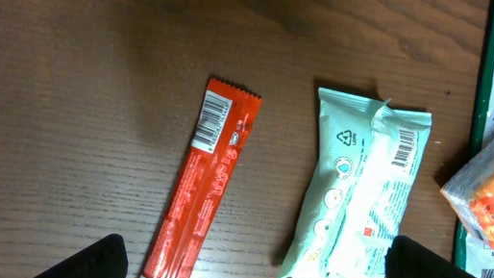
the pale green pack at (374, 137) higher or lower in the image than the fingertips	higher
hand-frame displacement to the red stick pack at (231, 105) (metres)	0.01 left, then 0.01 up, then 0.10 forward
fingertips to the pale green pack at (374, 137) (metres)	0.12
